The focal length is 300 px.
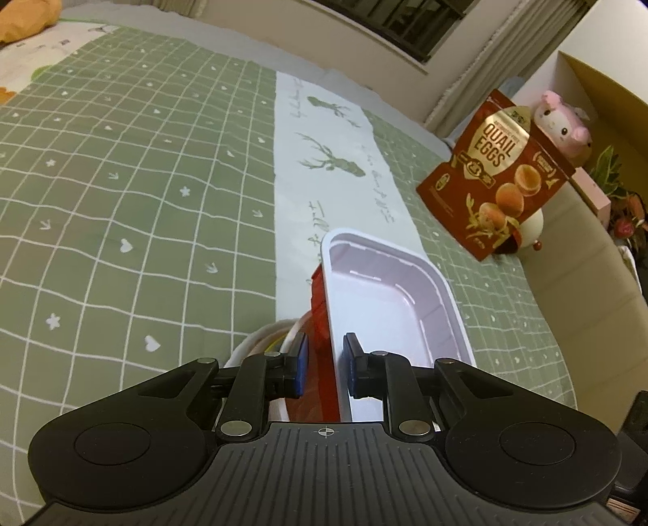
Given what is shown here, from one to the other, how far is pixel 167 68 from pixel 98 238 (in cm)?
50.0

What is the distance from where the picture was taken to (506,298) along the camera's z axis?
0.662 meters

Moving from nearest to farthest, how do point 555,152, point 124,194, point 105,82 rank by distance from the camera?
1. point 124,194
2. point 105,82
3. point 555,152

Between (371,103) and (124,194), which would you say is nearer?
(124,194)

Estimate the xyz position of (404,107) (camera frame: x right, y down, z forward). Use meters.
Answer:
(0.593, -1.195, 1.985)

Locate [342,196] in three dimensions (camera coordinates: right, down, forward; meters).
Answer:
(0.031, -0.124, 0.523)

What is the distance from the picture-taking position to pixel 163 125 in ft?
1.279

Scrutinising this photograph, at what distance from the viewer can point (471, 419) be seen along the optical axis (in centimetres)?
5.9

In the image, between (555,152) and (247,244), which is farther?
(555,152)

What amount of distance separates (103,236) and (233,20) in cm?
202.6

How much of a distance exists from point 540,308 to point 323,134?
0.815m

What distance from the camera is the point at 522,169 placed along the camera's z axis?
1.903 feet

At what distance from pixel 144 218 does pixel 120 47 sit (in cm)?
59.6

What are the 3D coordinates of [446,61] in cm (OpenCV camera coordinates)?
(87.6, -148.8, 169.0)

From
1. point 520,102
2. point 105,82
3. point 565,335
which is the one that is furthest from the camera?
point 520,102

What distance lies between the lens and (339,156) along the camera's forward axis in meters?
0.614

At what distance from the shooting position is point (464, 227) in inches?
26.57

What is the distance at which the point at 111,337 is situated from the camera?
0.678ft

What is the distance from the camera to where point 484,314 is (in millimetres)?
553

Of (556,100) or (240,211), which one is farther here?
(556,100)

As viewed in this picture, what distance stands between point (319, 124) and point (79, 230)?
0.576 meters

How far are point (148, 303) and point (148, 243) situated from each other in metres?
0.070

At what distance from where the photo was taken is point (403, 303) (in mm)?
234
